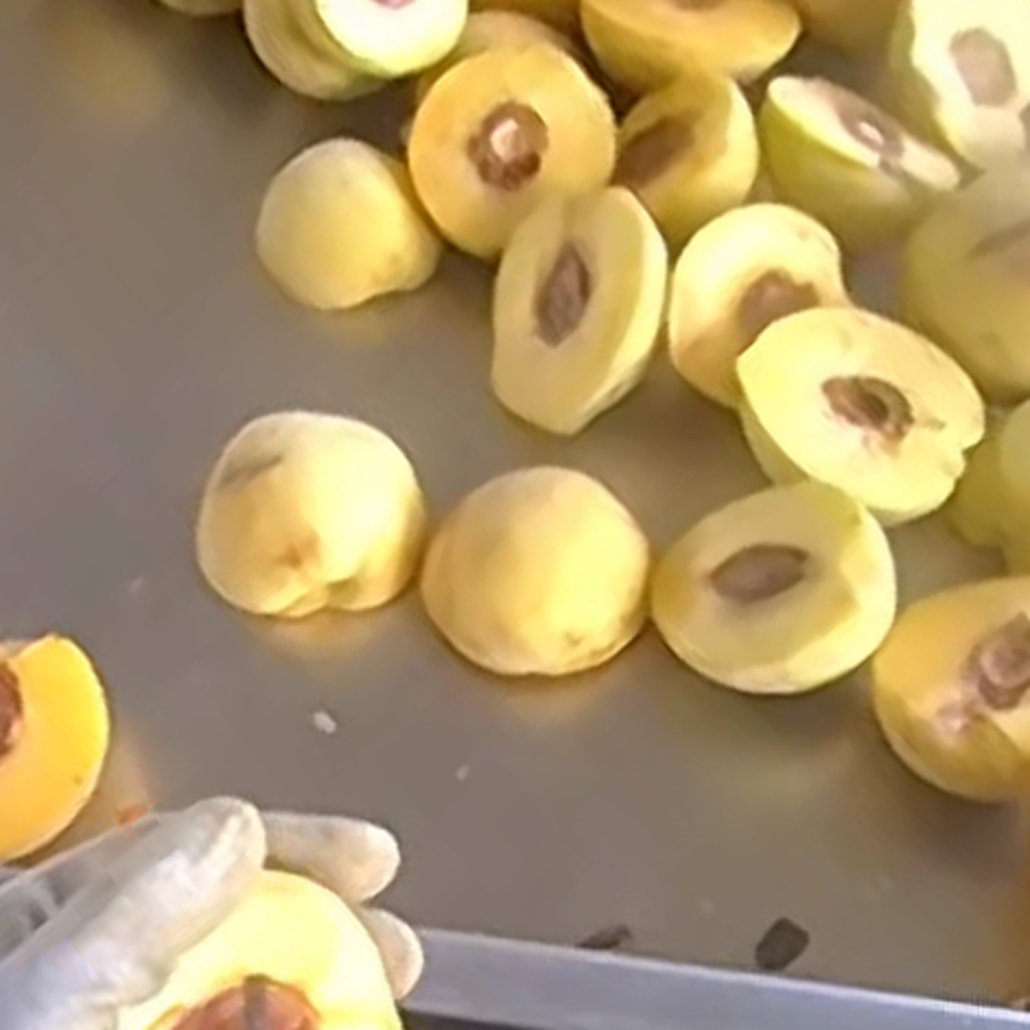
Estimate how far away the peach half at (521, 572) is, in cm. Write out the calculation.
Edges: (421, 571), (650, 571)
True span ~ 6.6 cm
Apparent span = 650 - 421 = 229 px
Focal length ~ 1750 px
Depth = focal length * true span / apparent span = 1750 * 6.6 / 229 = 50.4 cm
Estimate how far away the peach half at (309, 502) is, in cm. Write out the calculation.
Edges: (197, 515), (426, 514)
True span ~ 6.8 cm
Apparent span = sqrt((426 - 197)**2 + (515 - 514)**2) = 229 px
Depth = focal length * true span / apparent span = 1750 * 6.8 / 229 = 52.0 cm
